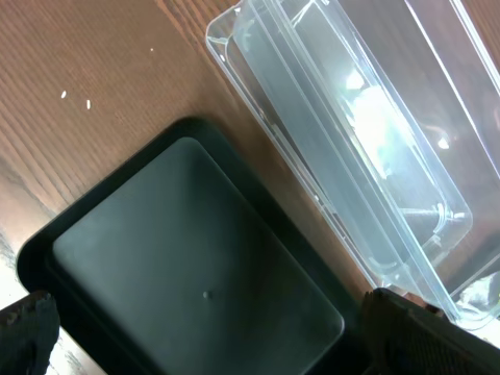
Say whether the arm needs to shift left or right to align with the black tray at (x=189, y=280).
Left
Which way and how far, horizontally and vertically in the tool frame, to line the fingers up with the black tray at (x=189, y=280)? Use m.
Left 0.017 meters and down 0.135 meters
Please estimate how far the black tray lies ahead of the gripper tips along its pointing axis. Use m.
0.164 meters
